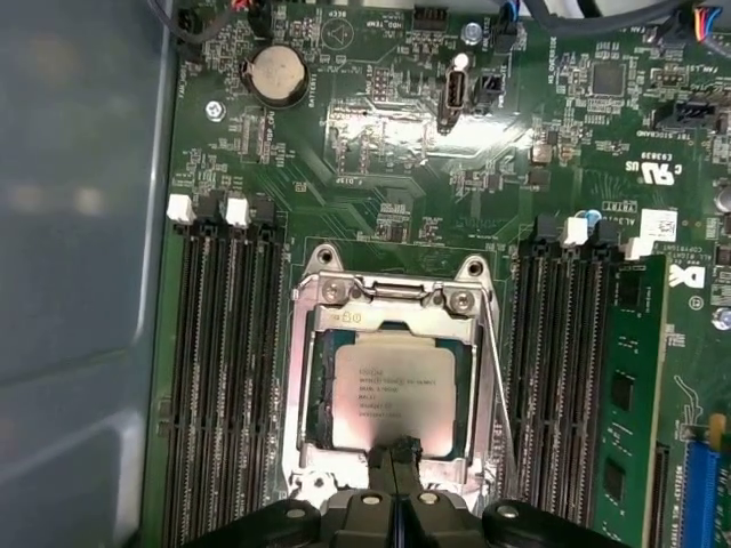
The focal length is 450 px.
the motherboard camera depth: 0.17 metres
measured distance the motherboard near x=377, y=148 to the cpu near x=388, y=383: 0.09 metres
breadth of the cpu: 0.04 metres
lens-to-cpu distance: 0.16 metres
